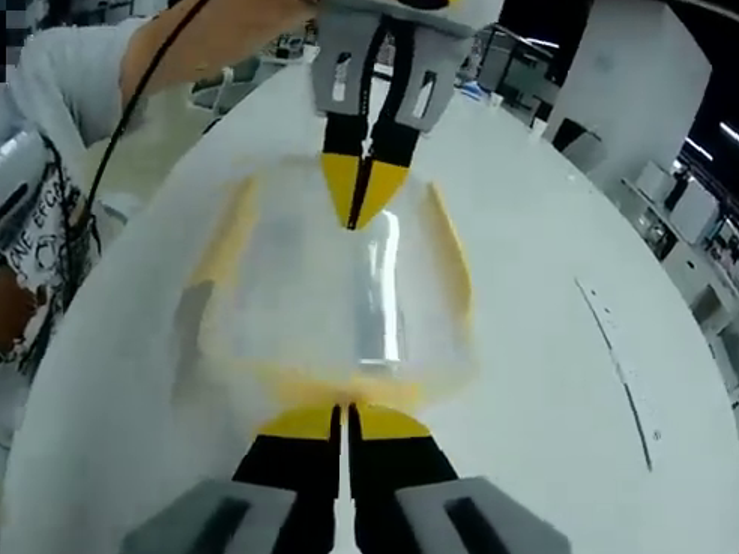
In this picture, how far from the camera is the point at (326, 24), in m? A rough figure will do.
Depth: 0.12 m.
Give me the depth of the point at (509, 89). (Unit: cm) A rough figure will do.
Roughly 427 cm from the viewpoint.
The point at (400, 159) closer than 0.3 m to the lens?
Yes
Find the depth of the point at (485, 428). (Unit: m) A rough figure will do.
It's 0.21 m away.
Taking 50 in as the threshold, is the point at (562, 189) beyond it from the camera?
No
